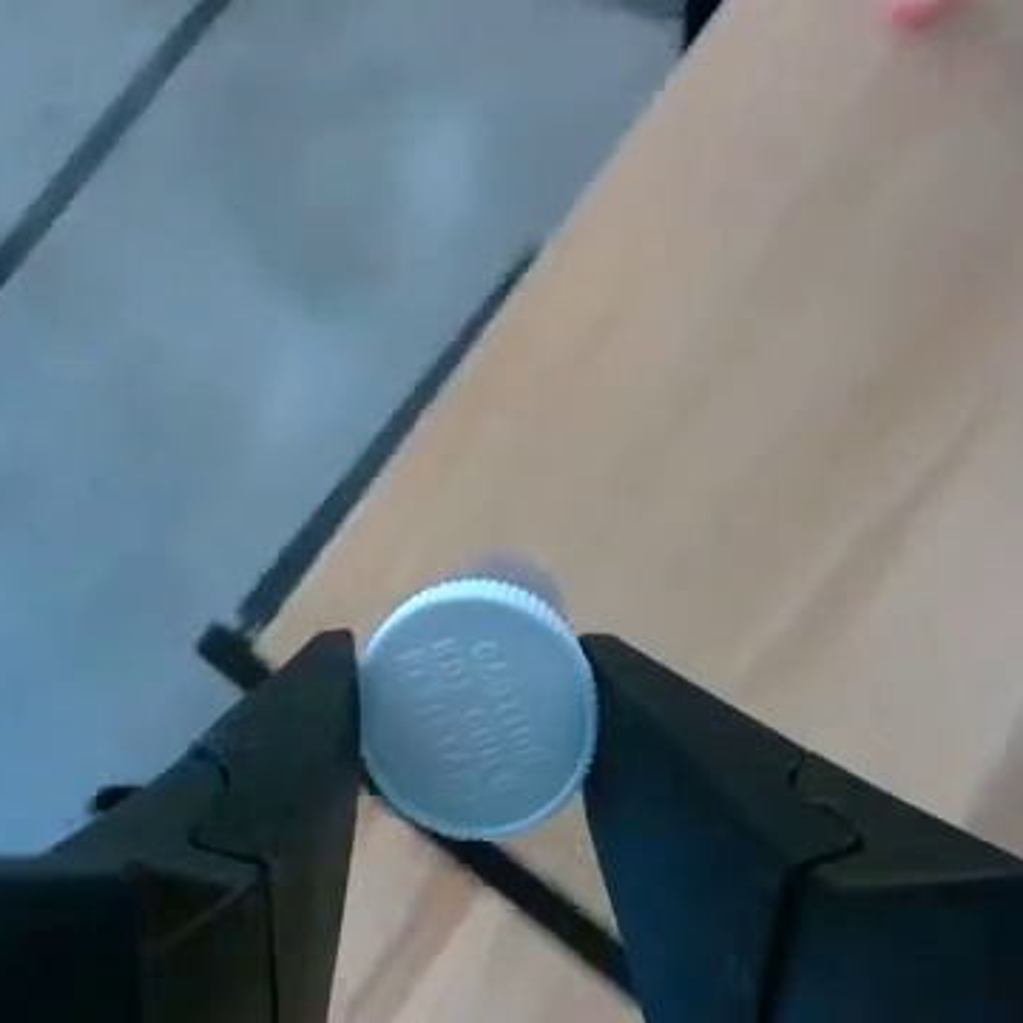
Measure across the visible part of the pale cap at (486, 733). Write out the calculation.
True size ≈ 2.7 cm
Opposite edges: (416, 593), (533, 827)
Size in the image = √((533 − 416)² + (827 − 593)²) = 262 px
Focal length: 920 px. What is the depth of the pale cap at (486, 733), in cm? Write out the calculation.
Depth = focal length × true size ÷ size in the image = 920 × 2.7 ÷ 262 = 9.5 cm
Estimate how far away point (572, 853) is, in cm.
26.0
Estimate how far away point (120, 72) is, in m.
1.75
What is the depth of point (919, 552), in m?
0.26
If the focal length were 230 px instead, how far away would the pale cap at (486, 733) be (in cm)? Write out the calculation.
Depth = focal length × true size ÷ size in the image = 230 × 2.7 ÷ 262 = 2.4 cm
